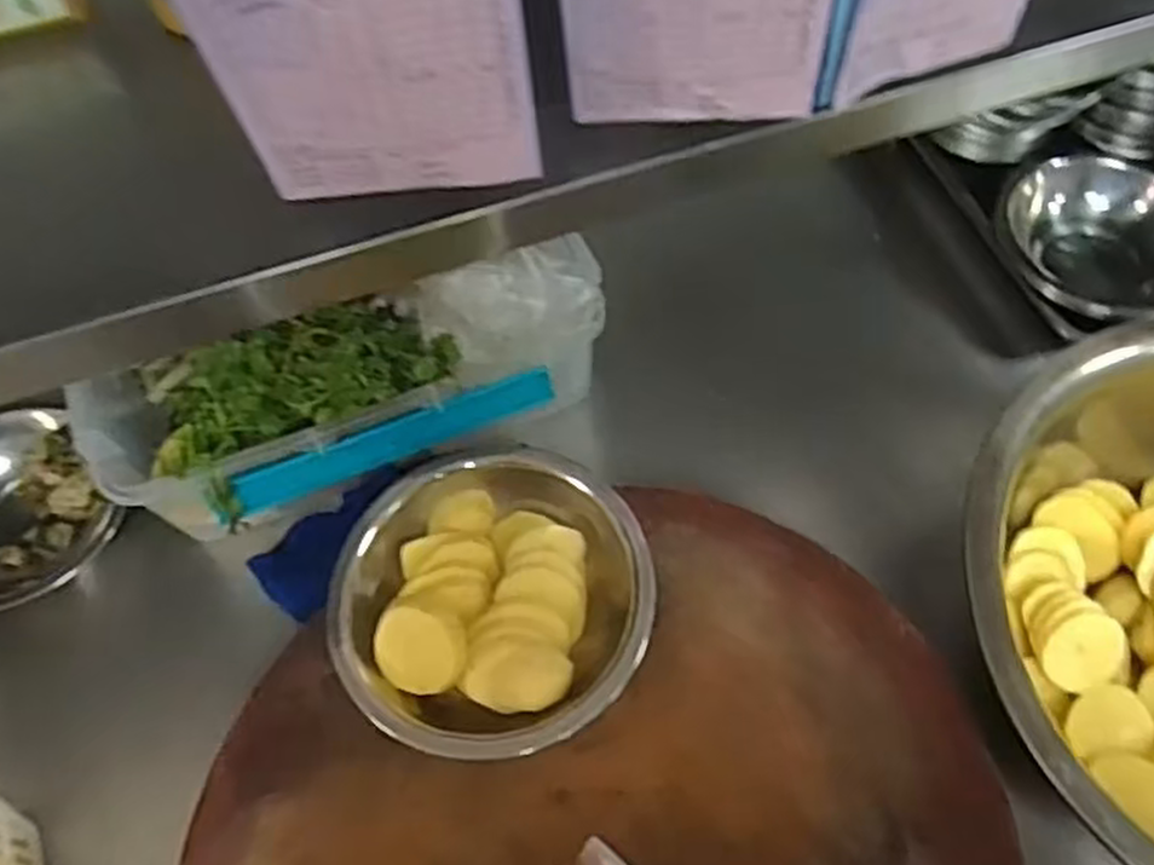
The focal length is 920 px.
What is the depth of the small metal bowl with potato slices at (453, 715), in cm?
58.1
